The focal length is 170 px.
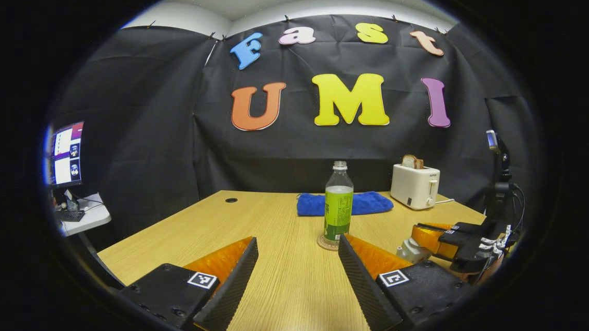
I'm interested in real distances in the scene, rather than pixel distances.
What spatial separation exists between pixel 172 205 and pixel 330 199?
776 millimetres

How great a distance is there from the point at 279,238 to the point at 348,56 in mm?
915

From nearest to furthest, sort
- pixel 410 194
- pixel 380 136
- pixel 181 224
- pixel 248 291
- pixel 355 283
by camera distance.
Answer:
pixel 355 283, pixel 248 291, pixel 181 224, pixel 410 194, pixel 380 136

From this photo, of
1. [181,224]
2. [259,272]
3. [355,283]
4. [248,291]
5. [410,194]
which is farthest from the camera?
[410,194]

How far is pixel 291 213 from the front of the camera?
499 millimetres

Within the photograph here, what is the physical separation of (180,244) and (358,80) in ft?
3.03

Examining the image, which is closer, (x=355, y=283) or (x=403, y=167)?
(x=355, y=283)

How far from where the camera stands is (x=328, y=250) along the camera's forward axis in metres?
0.29

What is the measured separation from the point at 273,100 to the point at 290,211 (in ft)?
1.88

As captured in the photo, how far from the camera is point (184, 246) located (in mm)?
266

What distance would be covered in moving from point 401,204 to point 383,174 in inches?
7.21

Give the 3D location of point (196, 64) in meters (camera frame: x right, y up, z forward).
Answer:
(-0.620, 0.738, 0.723)

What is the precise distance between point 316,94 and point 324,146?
279 millimetres

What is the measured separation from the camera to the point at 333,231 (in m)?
0.30

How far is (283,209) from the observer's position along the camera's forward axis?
0.53 meters

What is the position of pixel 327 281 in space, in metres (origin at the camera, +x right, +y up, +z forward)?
(0.052, -0.207, 0.197)

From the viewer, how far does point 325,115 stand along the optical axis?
2.217 feet

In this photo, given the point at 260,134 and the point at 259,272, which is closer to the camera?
the point at 259,272

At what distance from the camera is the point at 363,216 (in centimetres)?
43.6

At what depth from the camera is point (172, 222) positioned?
1.187ft

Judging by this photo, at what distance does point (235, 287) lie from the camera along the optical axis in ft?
0.23

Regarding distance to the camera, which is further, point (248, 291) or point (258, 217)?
point (258, 217)

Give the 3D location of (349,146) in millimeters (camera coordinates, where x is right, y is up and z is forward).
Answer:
(231, 94, 660)
